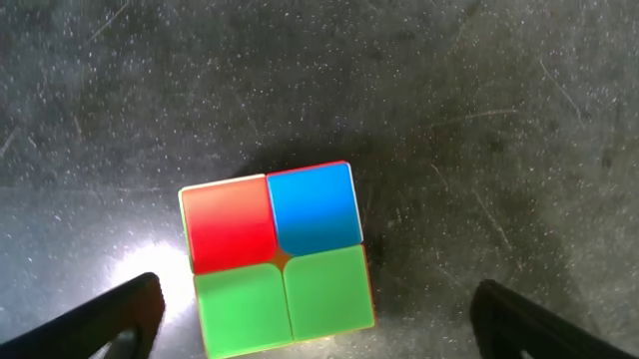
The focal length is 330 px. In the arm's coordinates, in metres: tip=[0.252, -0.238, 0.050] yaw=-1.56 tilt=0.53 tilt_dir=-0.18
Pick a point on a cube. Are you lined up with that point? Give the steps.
Cube: at (275, 256)
Where the gripper would land: (318, 282)
Gap right in the picture ~ -0.013 m
Gap up in the picture ~ 0.009 m
Picture right, in the arm's axes = (cos(yaw), sin(yaw)) = (cos(-1.56), sin(-1.56)) = (0.011, -1.000)
Picture up, in the arm's axes = (-sin(yaw), cos(yaw)) = (1.000, 0.011)
Move = gap right * picture right + gap up * picture up = -0.013 * (0.011, -1.000) + 0.009 * (1.000, 0.011) = (0.009, 0.013) m
Target = tip + move = (0.252, -0.238) + (0.009, 0.013) = (0.261, -0.225) m
Distance to move = sqrt(0.009**2 + 0.013**2) = 0.016 m
Lined up (within 0.02 m)? 0.016 < 0.02, so yes
